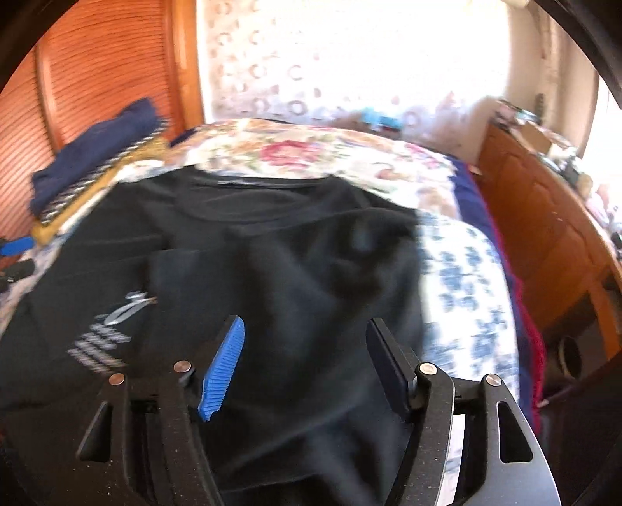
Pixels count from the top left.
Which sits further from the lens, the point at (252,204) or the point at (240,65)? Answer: The point at (240,65).
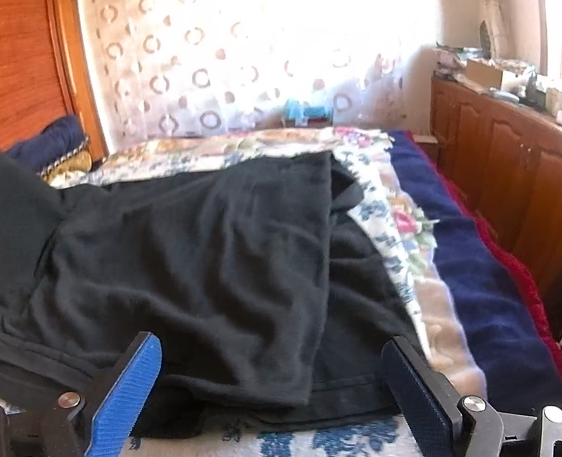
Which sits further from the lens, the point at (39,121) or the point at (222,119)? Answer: The point at (222,119).
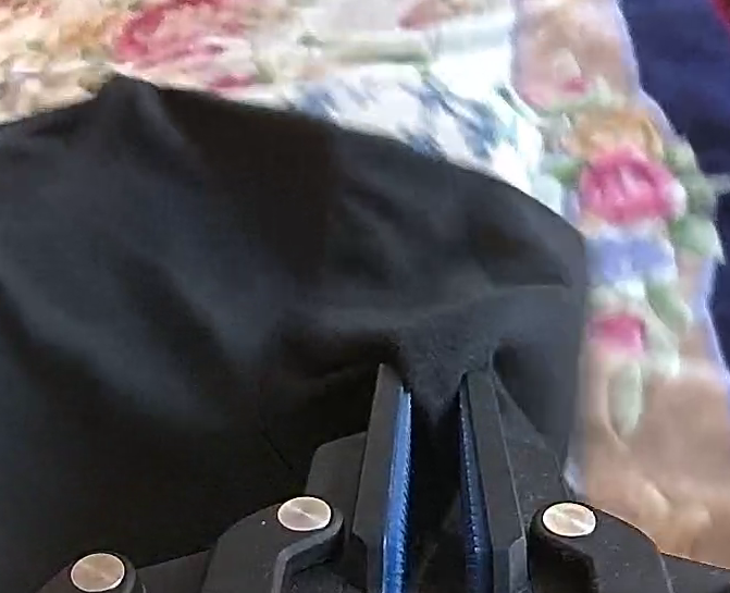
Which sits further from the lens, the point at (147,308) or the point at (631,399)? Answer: The point at (631,399).
